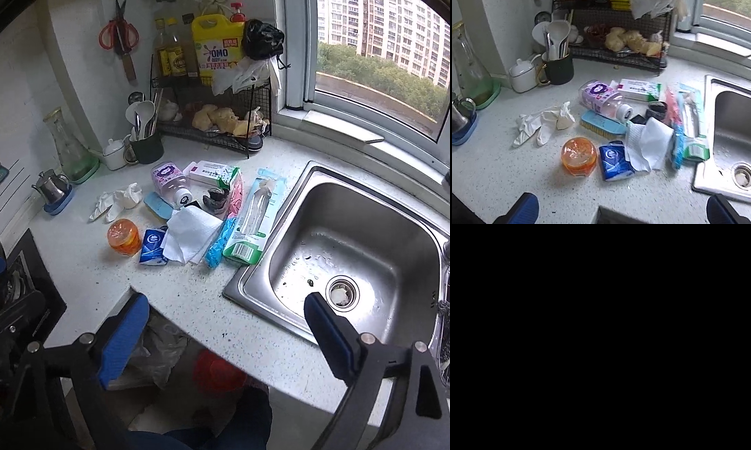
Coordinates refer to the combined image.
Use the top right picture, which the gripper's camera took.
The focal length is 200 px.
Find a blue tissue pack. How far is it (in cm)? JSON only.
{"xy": [614, 162], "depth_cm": 37.7}
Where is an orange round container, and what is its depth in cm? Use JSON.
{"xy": [579, 156], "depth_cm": 34.5}
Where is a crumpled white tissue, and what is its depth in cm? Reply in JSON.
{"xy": [650, 141], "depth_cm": 37.5}
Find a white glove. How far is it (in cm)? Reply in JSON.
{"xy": [540, 124], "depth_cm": 44.1}
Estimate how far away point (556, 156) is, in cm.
40.7
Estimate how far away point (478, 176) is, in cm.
36.6
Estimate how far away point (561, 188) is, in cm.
36.1
